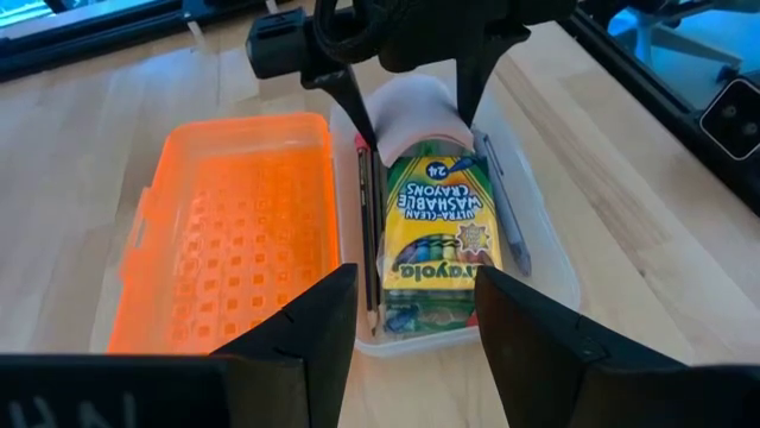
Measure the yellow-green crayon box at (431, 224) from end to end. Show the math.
True size ≈ 6.9 cm
Endpoints: (386, 224), (495, 224)
Size in the image = 495 − 386 = 109 px
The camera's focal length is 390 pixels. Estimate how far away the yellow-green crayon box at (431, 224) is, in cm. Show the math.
Distance from the camera = focal length × true size ÷ size in the image = 390 × 6.9 ÷ 109 = 24.7 cm
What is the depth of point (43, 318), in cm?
29.4
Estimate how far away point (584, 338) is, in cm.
6.5
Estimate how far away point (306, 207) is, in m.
0.310
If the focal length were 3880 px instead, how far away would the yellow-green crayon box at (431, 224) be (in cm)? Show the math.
Distance from the camera = focal length × true size ÷ size in the image = 3880 × 6.9 ÷ 109 = 245.6 cm
